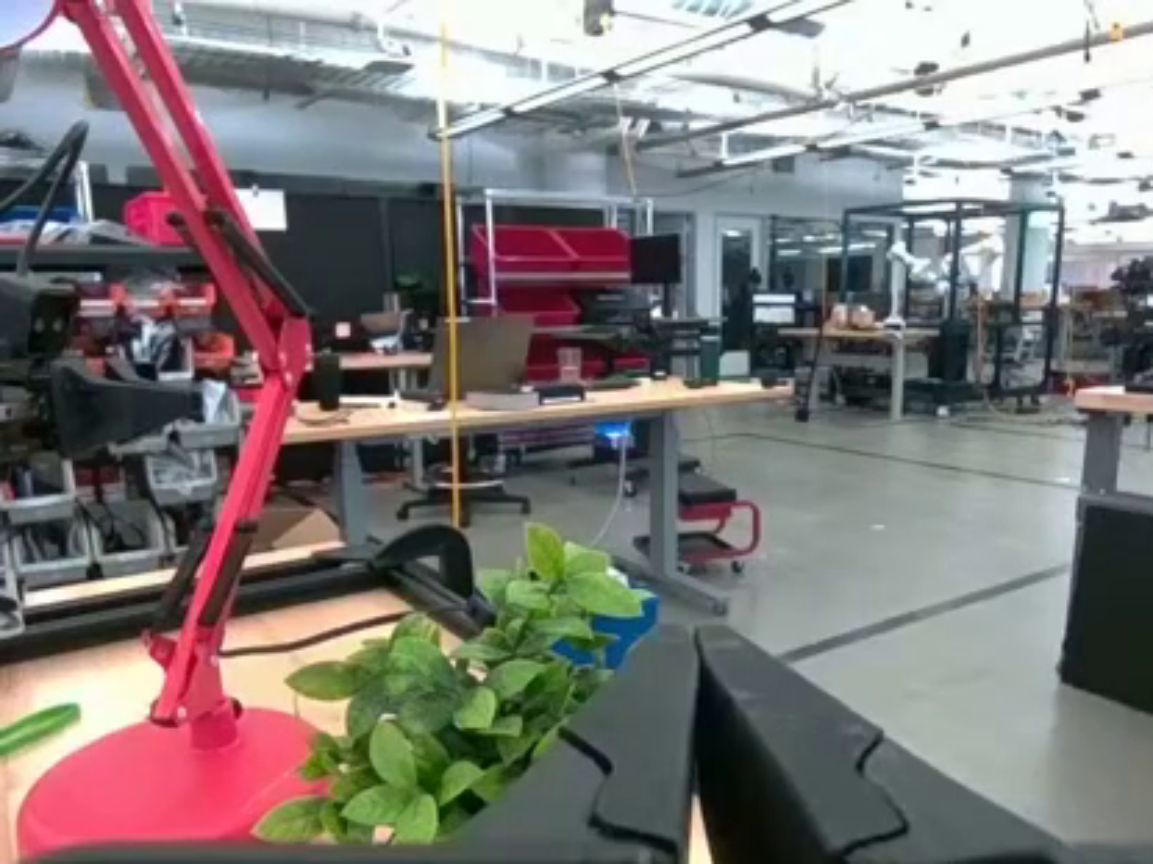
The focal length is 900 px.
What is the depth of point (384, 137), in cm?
460.0
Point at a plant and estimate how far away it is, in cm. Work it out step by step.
Location: (457, 712)
Opposite edges: (259, 823), (632, 591)
Apparent size = sqrt((632 - 259)^2 + (823 - 591)^2) = 439 px
Actual size ≈ 14.8 cm
Distance from the camera = focal length * actual size / apparent size = 900 * 14.8 / 439 = 30.3 cm
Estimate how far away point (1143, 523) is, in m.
2.20
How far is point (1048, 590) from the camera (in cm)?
312.8
